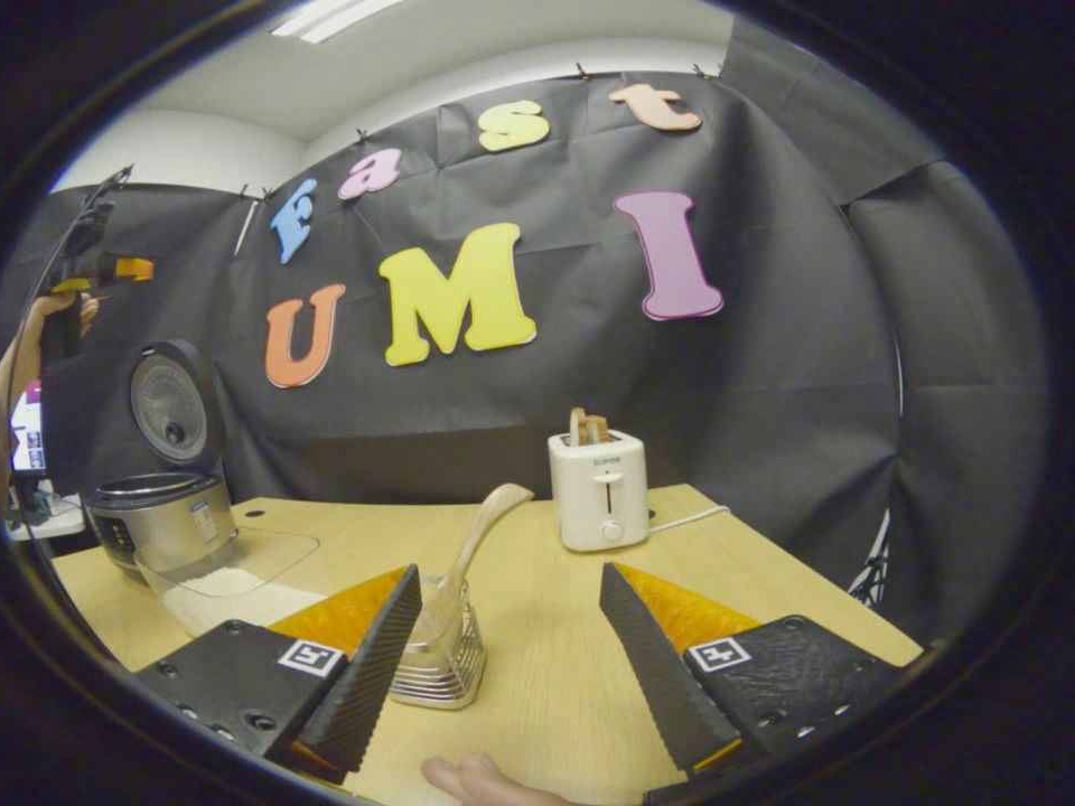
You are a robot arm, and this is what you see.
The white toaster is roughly 13 centimetres across.
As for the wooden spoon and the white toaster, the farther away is the white toaster.
